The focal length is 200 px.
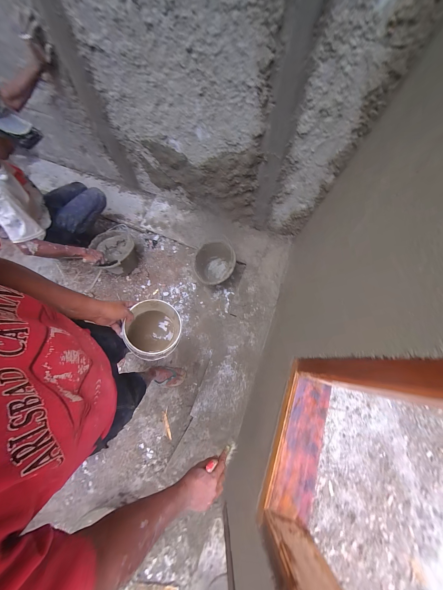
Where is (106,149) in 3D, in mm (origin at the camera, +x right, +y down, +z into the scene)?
(-792, -1009, 1380)

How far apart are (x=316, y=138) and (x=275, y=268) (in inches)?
29.02

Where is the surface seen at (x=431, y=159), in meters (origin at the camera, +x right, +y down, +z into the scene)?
(0.474, -0.306, 0.451)

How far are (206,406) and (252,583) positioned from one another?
25.23 inches

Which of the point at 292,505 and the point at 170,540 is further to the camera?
the point at 170,540

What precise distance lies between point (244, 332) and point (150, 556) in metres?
1.233

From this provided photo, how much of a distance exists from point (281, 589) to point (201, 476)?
25.1cm

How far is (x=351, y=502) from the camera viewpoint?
1.042m

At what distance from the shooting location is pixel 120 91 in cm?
102.8

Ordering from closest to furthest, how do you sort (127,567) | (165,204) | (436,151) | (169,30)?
(127,567)
(436,151)
(169,30)
(165,204)

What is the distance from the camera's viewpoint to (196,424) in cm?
116.5

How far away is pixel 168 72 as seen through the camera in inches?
35.89

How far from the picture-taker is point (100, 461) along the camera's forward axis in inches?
45.05

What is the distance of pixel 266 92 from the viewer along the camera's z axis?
83.3 cm

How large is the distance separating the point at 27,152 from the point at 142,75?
4.589 ft

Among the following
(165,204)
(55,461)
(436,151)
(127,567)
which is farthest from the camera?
(165,204)

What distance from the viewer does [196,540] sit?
102.4 centimetres

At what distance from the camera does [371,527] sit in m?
1.017

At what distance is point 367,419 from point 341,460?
280 millimetres

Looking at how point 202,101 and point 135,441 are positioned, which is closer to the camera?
point 202,101

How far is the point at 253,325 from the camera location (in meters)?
1.334

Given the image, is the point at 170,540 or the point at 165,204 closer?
the point at 170,540

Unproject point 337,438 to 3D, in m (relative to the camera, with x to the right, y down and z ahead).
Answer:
(0.661, 0.820, 1.138)
